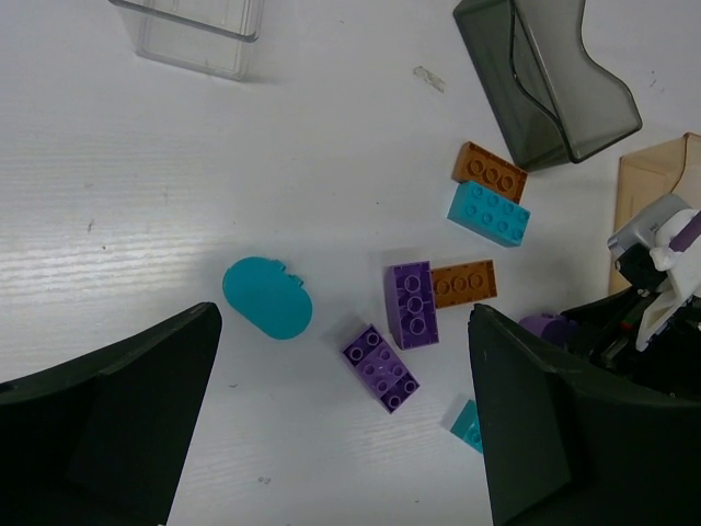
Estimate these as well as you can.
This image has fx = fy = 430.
Question: distance camera the teal brick seen at x=480, y=210
(Unit: millimeters)
Answer: The teal brick seen at x=480, y=210 sits about 345 mm away.

Question: Looking at the image, how far left or right of the fingertips is the purple brick seen at x=410, y=301 (millimeters)?
Answer: Estimate: 51 mm right.

Question: Tell me the sideways distance I'd have to cover to line up with the teal brick seen at x=480, y=210. (Unit: millimeters)
Answer: Something like 109 mm right.

Question: Along the approach direction, how far is the teal oval lego seen at x=268, y=296 past the fingertips (millimeters)?
Answer: Roughly 81 mm.

Question: Looking at the gripper, is the teal oval lego seen at x=268, y=296 off to its left or its right?
Answer: Left, that's it.

Question: How much does the wrist need to advance for the fingertips to be even with the purple brick seen at x=410, y=301 (millimeters)?
Answer: About 107 mm along the axis.

